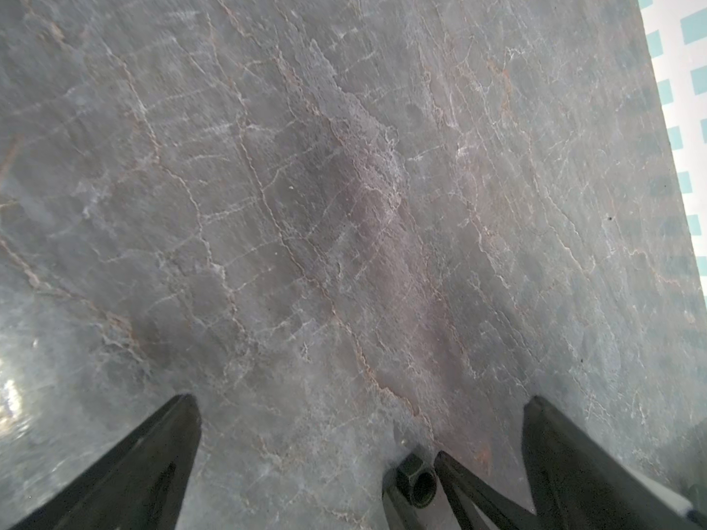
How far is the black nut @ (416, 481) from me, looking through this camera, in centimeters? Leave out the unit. 18.3
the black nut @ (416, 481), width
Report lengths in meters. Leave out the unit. 0.025
